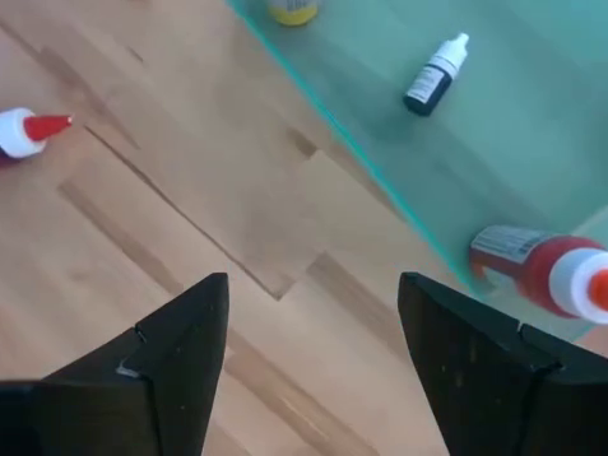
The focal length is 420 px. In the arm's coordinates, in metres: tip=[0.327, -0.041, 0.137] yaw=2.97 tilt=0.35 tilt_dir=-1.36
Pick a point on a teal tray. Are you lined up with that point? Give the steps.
Teal tray: at (528, 156)
Spot straight below the gripper: (335, 246)
Error right in the picture: about 0.114 m
Error up in the picture: about 0.054 m
Picture right, in the arm's axes = (cos(yaw), sin(yaw)) = (cos(2.97), sin(2.97)) = (-0.985, 0.171)
Picture up, in the arm's axes = (-sin(yaw), cos(yaw)) = (-0.171, -0.985)
Move = error right * picture right + error up * picture up = 0.114 * (-0.985, 0.171) + 0.054 * (-0.171, -0.985) = (-0.122, -0.034) m
New position = tip + move = (0.327, -0.041) + (-0.122, -0.034) = (0.205, -0.075) m
Distance to move = sqrt((-0.122)^2 + (-0.034)^2) = 0.127 m
Lined up (within 0.02 m)? 0.127 >= 0.02, so no
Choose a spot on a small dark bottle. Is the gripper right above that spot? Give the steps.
Small dark bottle: at (431, 84)
Spot straight below the gripper: (335, 246)
Error right in the picture: about 0.053 m
Error up in the picture: about 0.091 m
Picture right, in the arm's axes = (cos(yaw), sin(yaw)) = (cos(2.97), sin(2.97)) = (-0.985, 0.171)
Picture up, in the arm's axes = (-sin(yaw), cos(yaw)) = (-0.171, -0.985)
Move = error right * picture right + error up * picture up = 0.053 * (-0.985, 0.171) + 0.091 * (-0.171, -0.985) = (-0.068, -0.081) m
New position = tip + move = (0.327, -0.041) + (-0.068, -0.081) = (0.259, -0.122) m
Distance to move = sqrt((-0.068)^2 + (-0.081)^2) = 0.106 m
Lined up (within 0.02 m)? 0.106 >= 0.02, so no
